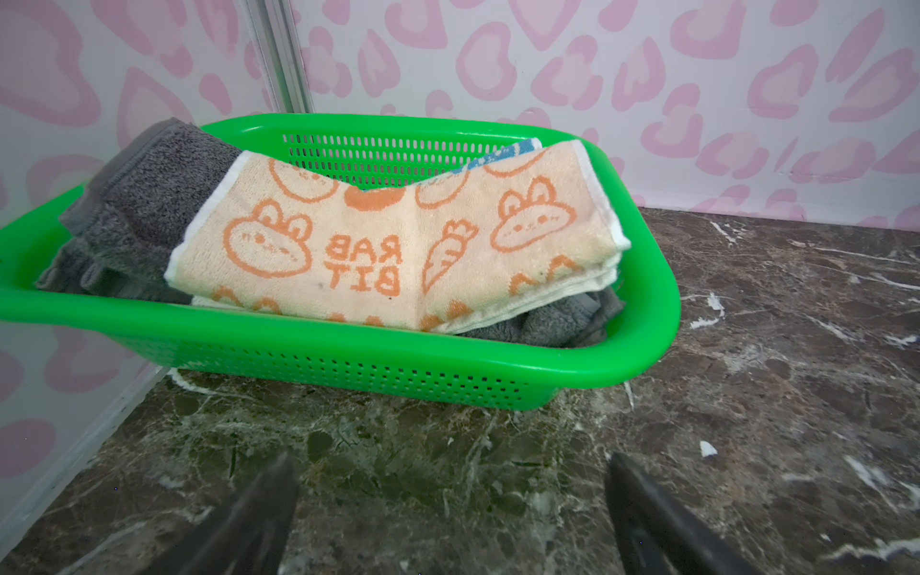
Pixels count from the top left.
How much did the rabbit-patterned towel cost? Can't tell from the photo
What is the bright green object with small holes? A plastic basket
Horizontal and vertical move so the jaws point at the orange-cream rabbit towel at pixel (398,238)? No need to be exact. 3 cm left / 1 cm up.
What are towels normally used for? Drying things
I'm trying to aim at the dark-grey towel at pixel (149,189) — tell me the sideways and up/down shift. No need to be exact. 18 cm left / 5 cm up.
